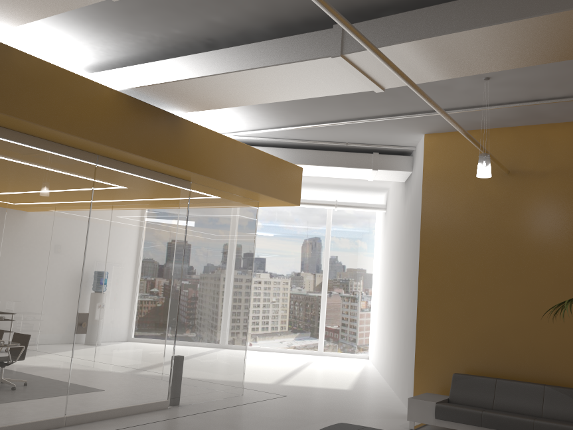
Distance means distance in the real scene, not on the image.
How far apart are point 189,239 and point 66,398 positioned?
2773 mm

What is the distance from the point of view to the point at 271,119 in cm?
953

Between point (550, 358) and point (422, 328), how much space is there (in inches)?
74.8

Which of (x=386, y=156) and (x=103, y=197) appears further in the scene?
(x=386, y=156)

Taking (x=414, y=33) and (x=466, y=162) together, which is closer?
(x=414, y=33)

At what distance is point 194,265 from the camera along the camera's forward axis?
892 cm

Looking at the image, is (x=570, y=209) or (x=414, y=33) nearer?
(x=414, y=33)

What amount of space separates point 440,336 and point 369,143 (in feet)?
11.8

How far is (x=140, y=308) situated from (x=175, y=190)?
5.77ft

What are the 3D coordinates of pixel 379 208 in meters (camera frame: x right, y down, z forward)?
(2.38, -0.16, 14.98)

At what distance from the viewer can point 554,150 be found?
27.9 ft

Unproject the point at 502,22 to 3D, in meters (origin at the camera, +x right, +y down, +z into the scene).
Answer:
(1.77, -1.58, 4.76)

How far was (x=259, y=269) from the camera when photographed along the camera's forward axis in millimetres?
17611

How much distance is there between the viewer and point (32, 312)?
672 cm

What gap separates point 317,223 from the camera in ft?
58.1

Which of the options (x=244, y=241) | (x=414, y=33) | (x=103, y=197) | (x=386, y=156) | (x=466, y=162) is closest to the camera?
(x=414, y=33)

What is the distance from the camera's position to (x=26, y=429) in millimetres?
6629

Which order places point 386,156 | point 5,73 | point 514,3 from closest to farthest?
1. point 514,3
2. point 5,73
3. point 386,156

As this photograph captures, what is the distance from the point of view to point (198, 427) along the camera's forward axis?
7.45 m

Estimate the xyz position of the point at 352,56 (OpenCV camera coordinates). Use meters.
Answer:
(0.63, -1.52, 5.58)

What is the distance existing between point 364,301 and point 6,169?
40.9 ft

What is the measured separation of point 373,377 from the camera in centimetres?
1324

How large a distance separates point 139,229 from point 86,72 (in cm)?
226
